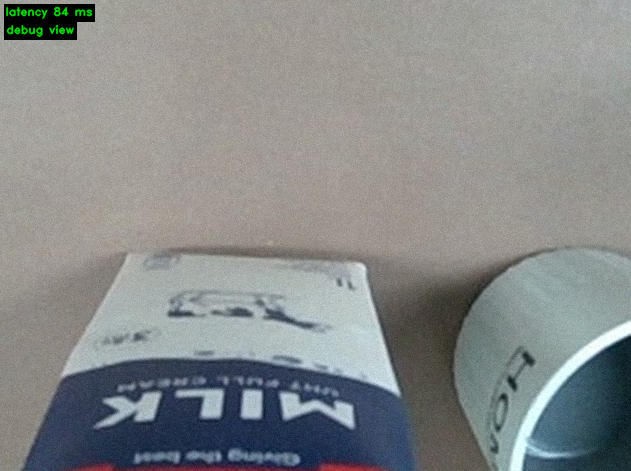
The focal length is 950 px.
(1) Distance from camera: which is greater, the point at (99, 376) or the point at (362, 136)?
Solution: The point at (362, 136)
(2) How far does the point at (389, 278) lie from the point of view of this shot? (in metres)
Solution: About 0.315 metres
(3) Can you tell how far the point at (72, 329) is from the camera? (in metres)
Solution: About 0.315 metres
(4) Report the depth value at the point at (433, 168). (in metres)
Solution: About 0.310 metres
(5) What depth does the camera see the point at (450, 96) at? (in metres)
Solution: About 0.307 metres
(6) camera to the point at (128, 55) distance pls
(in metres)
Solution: About 0.302 metres
